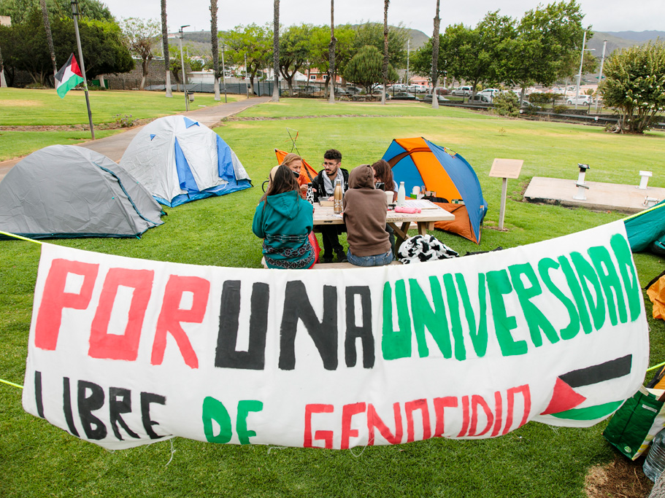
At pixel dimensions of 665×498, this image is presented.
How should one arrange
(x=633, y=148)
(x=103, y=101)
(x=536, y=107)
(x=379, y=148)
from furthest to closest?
1. (x=536, y=107)
2. (x=103, y=101)
3. (x=633, y=148)
4. (x=379, y=148)

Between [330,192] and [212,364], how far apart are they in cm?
483

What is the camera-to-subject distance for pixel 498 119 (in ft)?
103

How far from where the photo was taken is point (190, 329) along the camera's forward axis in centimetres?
206

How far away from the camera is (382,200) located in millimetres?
4487

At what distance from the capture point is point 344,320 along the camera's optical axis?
2092 mm

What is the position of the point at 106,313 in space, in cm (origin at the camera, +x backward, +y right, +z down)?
(-206, -106, 30)

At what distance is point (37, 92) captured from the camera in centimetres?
3525

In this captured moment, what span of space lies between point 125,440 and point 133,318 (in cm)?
59

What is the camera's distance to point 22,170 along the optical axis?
265 inches

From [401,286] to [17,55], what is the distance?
175 ft

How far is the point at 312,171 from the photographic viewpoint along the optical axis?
28.3 ft

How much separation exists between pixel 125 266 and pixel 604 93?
2880 cm

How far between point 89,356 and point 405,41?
73399 mm

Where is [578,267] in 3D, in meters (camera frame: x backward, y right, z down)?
(-2.31, 1.29, 0.10)

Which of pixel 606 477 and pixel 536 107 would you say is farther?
pixel 536 107

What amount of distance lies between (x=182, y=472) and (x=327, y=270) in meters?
1.78

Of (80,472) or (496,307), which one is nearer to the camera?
(496,307)

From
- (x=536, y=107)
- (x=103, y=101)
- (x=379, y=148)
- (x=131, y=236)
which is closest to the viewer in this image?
(x=131, y=236)

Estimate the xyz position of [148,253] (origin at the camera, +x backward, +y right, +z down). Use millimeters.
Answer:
(-6299, -2636, 64)

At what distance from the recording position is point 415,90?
216 feet

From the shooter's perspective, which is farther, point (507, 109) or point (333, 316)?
point (507, 109)

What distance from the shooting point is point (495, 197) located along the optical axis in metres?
9.50
